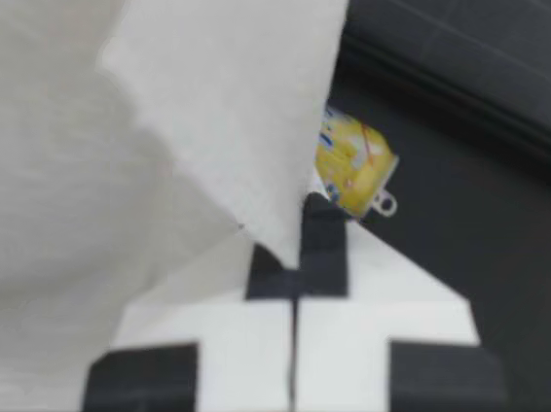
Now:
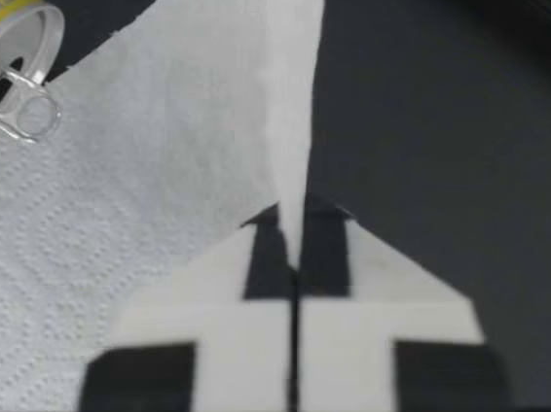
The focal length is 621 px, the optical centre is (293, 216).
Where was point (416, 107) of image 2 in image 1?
[523, 208]
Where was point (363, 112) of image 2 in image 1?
[499, 210]
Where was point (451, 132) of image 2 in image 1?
[544, 218]
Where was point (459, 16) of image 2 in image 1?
[528, 167]
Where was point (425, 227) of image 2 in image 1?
[547, 261]
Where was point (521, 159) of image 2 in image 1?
out of view
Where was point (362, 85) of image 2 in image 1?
[494, 198]
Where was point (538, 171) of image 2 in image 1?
out of view
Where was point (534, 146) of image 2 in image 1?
out of view
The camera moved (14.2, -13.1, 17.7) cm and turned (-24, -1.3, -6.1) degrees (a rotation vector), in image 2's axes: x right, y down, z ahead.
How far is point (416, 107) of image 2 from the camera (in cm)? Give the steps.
In image 1: (523, 208)
Lens distortion: small
With the camera's turn undone = (523, 208) rotated by (24, 1.3, 6.1) degrees = (576, -41)
Disparity in x = 576 - 416 = 160 px
Pixels from centre = 576 - 293 = 283 px
Depth = (focal length × move right - pixels from centre × move ahead) / disparity = (621 × 14.2 - 283 × 17.7) / 160 = (8818.2 - 5009.1) / 160 = 3809.1 / 160 = 23.8 cm
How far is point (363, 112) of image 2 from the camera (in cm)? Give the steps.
In image 1: (499, 210)
Lens distortion: small
With the camera's turn undone = (499, 210) rotated by (24, 1.3, 6.1) degrees = (549, -42)
Disparity in x = 549 - 363 = 186 px
Pixels from centre = 549 - 293 = 256 px
Depth = (focal length × move right - pixels from centre × move ahead) / disparity = (621 × 14.2 - 256 × 17.7) / 186 = (8818.2 - 4531.2) / 186 = 4287 / 186 = 23.0 cm
